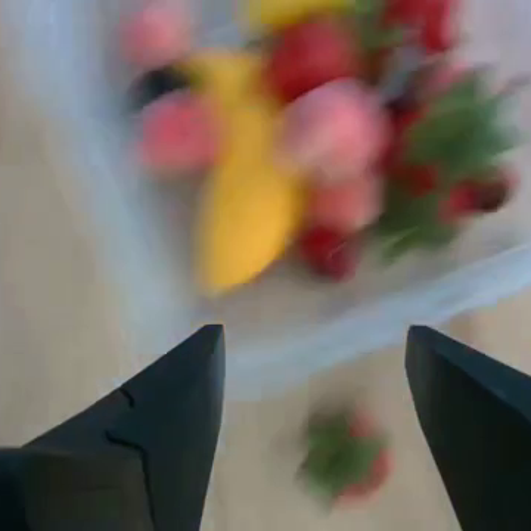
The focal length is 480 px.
With x increasing toward the image's left edge, which of the red strawberry located at (311, 59) or the small pink fruit located at (158, 24) has the larger x? the small pink fruit
Tallying items from right to left across the image, does the small pink fruit located at (158, 24) get tallied before the red strawberry located at (311, 59)? no
